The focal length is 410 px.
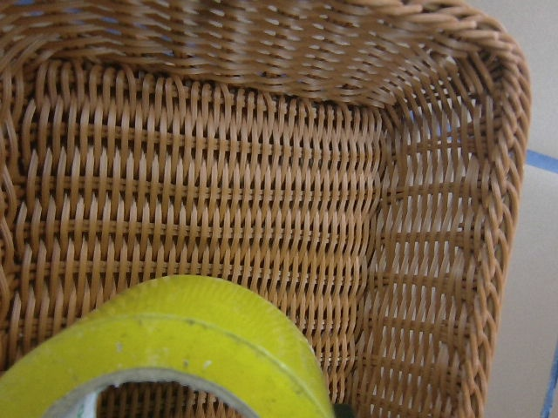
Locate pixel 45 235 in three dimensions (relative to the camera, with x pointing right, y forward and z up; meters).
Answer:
(-0.098, 0.169, -0.010)

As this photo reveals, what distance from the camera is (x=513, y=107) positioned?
0.585 feet

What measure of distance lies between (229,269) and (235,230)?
19mm

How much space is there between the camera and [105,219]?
6.96 inches

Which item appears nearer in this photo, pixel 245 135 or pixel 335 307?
pixel 245 135

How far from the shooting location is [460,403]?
186 millimetres

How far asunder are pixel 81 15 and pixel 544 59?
0.922ft

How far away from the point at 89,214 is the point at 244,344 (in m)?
0.102

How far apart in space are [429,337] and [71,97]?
0.197 meters

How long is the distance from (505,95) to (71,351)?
0.633 feet

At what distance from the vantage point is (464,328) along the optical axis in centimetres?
18.8

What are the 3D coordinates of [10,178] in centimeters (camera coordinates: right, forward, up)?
(-10.6, 16.0, 1.3)

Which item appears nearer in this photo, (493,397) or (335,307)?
(335,307)

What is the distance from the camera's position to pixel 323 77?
195 millimetres

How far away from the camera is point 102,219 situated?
0.580ft

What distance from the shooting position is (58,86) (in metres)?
0.169

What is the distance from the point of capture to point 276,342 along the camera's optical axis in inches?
4.92

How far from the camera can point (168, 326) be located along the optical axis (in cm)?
11.1

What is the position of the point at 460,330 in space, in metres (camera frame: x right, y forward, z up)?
(0.084, 0.188, -0.055)

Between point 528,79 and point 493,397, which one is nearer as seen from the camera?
point 528,79

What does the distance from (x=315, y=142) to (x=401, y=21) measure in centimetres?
7.0

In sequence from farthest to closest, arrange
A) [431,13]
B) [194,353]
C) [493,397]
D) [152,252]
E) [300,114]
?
1. [493,397]
2. [300,114]
3. [152,252]
4. [431,13]
5. [194,353]

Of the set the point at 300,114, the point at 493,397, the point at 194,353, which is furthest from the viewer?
the point at 493,397
